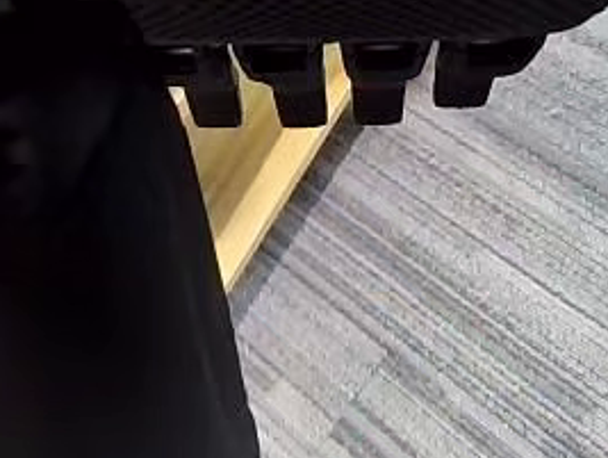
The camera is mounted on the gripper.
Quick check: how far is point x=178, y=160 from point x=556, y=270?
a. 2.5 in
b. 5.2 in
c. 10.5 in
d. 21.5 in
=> d
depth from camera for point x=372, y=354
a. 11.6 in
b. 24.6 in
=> b
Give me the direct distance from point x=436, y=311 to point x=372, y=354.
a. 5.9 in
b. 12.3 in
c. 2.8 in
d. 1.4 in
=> c
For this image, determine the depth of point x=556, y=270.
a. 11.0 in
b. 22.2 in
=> b
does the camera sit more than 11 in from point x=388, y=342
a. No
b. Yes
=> b
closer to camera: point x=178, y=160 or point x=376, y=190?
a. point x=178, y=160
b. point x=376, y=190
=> a
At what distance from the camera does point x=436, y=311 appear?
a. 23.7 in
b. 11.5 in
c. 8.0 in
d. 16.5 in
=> a
